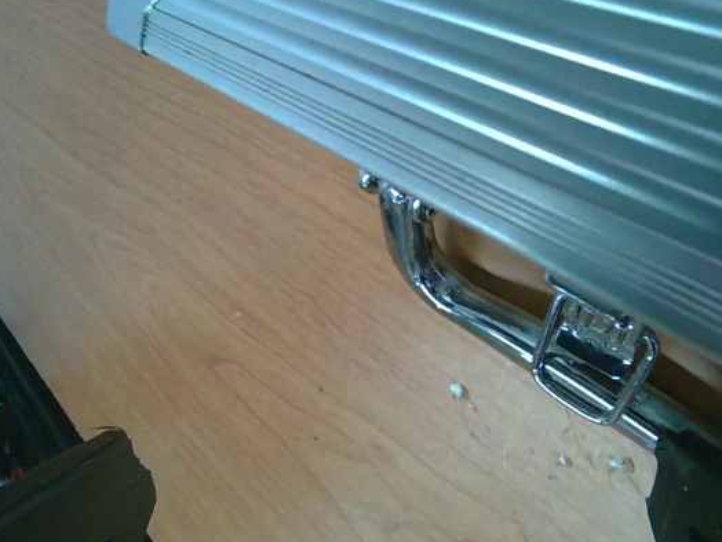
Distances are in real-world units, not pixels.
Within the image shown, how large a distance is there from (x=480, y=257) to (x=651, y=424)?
5.2 centimetres

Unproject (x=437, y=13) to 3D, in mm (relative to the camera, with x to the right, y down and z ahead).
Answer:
(9, -31, 64)

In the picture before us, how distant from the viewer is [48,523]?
2.79 inches

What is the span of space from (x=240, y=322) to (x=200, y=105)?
0.08m

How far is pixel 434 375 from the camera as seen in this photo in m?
0.14

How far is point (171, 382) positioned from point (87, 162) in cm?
11.8

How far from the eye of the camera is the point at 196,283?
219 mm

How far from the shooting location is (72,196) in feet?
0.95

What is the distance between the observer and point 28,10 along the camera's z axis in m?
0.29

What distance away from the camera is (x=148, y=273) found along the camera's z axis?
0.24 meters

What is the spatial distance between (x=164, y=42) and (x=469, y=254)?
8.0cm

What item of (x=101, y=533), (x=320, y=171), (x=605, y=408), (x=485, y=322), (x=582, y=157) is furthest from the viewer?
(x=320, y=171)

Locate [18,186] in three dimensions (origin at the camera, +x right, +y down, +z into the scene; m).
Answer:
(-0.209, -0.051, 0.340)

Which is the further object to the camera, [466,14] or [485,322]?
[485,322]

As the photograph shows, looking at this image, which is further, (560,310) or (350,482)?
(350,482)

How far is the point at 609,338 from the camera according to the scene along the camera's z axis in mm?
93

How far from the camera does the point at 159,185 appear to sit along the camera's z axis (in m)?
0.23
